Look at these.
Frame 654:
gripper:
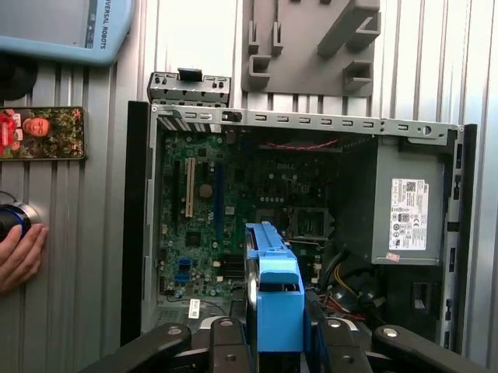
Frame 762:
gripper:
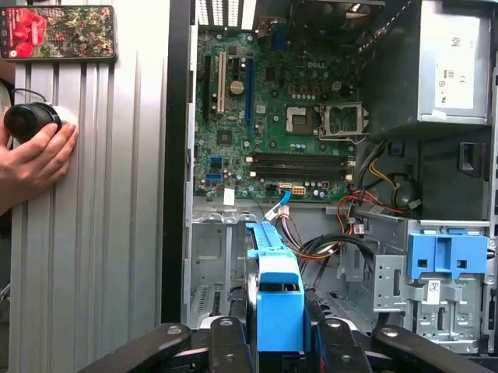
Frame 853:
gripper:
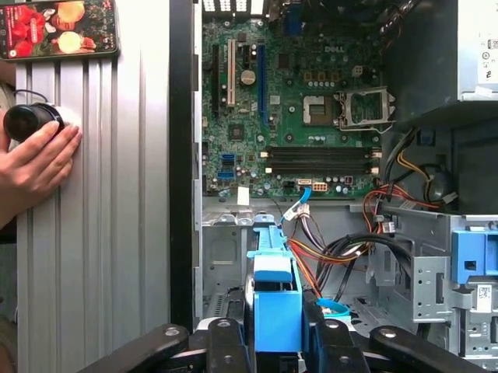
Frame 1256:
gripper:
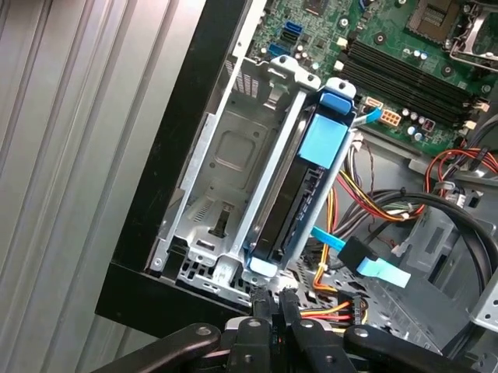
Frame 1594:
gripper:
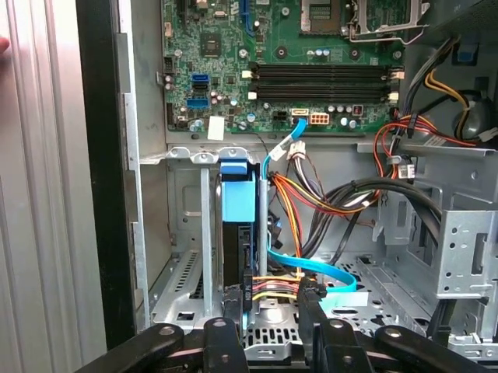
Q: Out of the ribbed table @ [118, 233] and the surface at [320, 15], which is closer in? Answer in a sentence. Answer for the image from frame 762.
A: The nearer to the camera, of the ribbed table @ [118, 233] and the surface at [320, 15], is the surface at [320, 15].
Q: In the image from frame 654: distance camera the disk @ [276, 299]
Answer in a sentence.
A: The photo places the disk @ [276, 299] at a depth of 5.4in.
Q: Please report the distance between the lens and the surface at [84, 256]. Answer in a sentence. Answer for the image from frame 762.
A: The photo places the surface at [84, 256] at a depth of 18.1in.
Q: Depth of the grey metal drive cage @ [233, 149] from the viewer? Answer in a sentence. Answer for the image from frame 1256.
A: The camera sees the grey metal drive cage @ [233, 149] at a depth of 13.1in.
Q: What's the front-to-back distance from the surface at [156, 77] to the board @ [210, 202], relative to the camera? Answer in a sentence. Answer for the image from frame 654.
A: The distance from the camera to the board @ [210, 202] exceeds that to the surface at [156, 77] by 4.9in.
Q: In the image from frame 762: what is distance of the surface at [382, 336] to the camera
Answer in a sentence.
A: From where the picture was taken, the surface at [382, 336] is about 4.1in away.
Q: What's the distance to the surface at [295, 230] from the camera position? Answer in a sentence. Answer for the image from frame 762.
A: Measured from the camera, the surface at [295, 230] is 17.8in away.
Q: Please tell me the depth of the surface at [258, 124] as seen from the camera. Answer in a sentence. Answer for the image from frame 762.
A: Along the camera's viewing axis, the surface at [258, 124] is 17.9in out.
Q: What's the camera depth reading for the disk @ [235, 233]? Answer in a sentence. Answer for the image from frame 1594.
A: The camera sees the disk @ [235, 233] at a depth of 8.2in.
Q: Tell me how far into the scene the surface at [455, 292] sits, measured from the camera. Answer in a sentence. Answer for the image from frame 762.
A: Looking through the camera, the surface at [455, 292] is about 12.7in away.
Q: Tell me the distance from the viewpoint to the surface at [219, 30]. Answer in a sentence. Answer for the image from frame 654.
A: The photo places the surface at [219, 30] at a depth of 18.3in.
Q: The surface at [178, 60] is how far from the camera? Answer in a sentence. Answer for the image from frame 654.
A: Along the camera's viewing axis, the surface at [178, 60] is 18.2in out.
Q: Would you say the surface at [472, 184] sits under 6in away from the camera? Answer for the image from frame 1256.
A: nope
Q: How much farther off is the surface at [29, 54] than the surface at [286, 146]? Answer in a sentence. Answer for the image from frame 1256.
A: Along the optical axis, the surface at [29, 54] is offset behind the surface at [286, 146] by 5.2in.
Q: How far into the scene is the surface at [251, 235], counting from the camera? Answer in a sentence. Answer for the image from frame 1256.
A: Along the camera's viewing axis, the surface at [251, 235] is 7.8in out.
